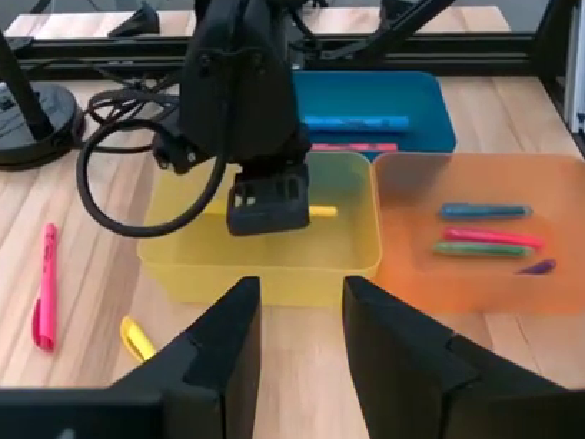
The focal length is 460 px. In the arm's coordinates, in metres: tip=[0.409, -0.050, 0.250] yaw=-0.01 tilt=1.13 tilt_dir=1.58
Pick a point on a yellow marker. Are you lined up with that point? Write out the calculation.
Yellow marker: at (136, 342)
Going straight down, the gripper lands: below the image
Offset right in the image ≈ -0.119 m
Offset up in the image ≈ 0.125 m
Image right, in the arm's axes = (cos(yaw), sin(yaw)) = (cos(-0.01), sin(-0.01)) = (1.000, -0.010)
Image up, in the arm's axes = (-sin(yaw), cos(yaw)) = (0.010, 1.000)
Move = offset right * image right + offset up * image up = -0.119 * (1.000, -0.010) + 0.125 * (0.010, 1.000) = (-0.118, 0.126) m
New position = tip + move = (0.409, -0.050) + (-0.118, 0.126) = (0.291, 0.076) m
Length of the move = sqrt((-0.118)^2 + 0.126^2) = 0.173 m
Lined up (within 0.02 m)? 0.173 >= 0.02, so no
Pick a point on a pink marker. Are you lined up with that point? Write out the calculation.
Pink marker: at (45, 311)
Going straight down, the gripper lands: below the image
Offset right in the image ≈ -0.203 m
Offset up in the image ≈ 0.154 m
Image right, in the arm's axes = (cos(yaw), sin(yaw)) = (cos(-0.01), sin(-0.01)) = (1.000, -0.010)
Image up, in the arm's axes = (-sin(yaw), cos(yaw)) = (0.010, 1.000)
Move = offset right * image right + offset up * image up = -0.203 * (1.000, -0.010) + 0.154 * (0.010, 1.000) = (-0.201, 0.156) m
New position = tip + move = (0.409, -0.050) + (-0.201, 0.156) = (0.208, 0.106) m
Length of the move = sqrt((-0.201)^2 + 0.156^2) = 0.254 m
Lined up (within 0.02 m)? 0.254 >= 0.02, so no
